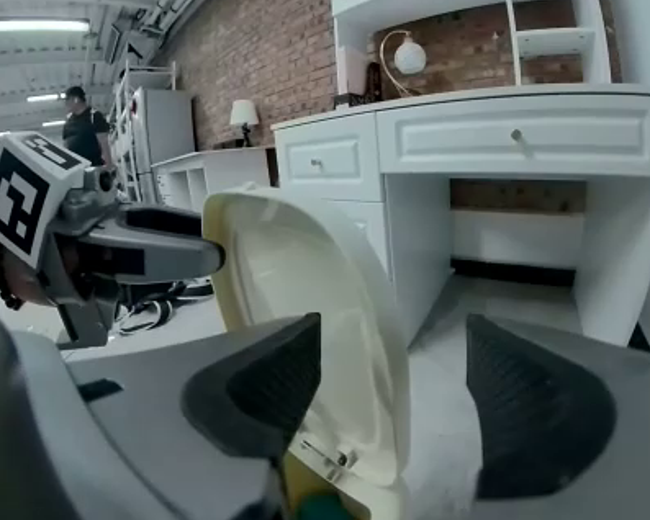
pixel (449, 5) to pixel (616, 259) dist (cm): 114.0
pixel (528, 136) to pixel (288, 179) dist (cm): 67.6
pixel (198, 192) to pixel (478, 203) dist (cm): 176.5
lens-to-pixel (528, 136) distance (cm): 30.6
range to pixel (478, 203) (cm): 97.0
